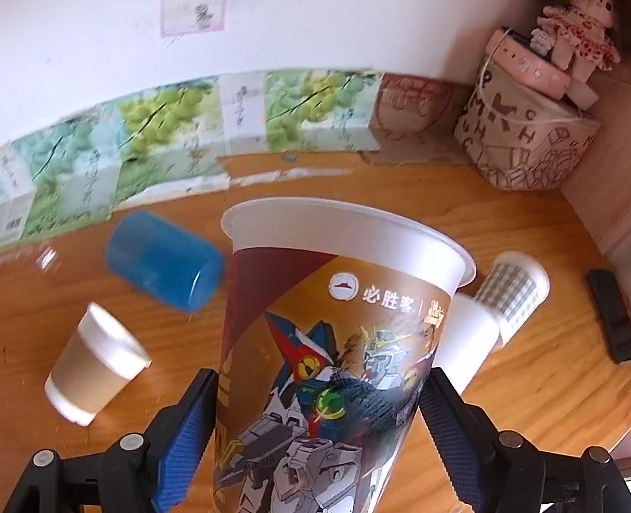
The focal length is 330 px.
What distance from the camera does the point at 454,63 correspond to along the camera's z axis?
15.97 inches

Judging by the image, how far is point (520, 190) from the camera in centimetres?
45.9

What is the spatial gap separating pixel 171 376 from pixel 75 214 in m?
0.261

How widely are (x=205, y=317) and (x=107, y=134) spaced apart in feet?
0.950

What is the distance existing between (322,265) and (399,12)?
16.25 inches

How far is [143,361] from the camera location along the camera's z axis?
23.0cm

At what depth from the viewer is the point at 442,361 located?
0.234m

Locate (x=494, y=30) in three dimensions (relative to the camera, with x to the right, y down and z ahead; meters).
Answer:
(0.261, -0.343, 0.356)

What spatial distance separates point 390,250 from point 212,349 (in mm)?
238

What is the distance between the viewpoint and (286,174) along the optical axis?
40.7 cm

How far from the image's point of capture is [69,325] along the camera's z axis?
268mm

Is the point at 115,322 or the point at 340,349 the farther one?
the point at 115,322

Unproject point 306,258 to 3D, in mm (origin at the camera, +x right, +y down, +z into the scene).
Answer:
(-2, 0, 81)

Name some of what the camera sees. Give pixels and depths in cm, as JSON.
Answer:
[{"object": "blue cup", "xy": [163, 269], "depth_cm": 26.0}, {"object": "checked cup", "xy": [512, 295], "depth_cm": 27.0}, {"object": "brown-sleeved cup", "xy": [95, 366], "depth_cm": 19.9}, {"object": "wooden desk", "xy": [560, 374], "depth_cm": 28.8}, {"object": "robot-printed cup", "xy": [317, 386], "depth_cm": 7.7}]

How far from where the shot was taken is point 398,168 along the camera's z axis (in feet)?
1.440

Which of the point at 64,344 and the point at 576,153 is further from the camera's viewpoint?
the point at 576,153

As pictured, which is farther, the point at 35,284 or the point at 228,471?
the point at 35,284

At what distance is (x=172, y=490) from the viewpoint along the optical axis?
63 mm
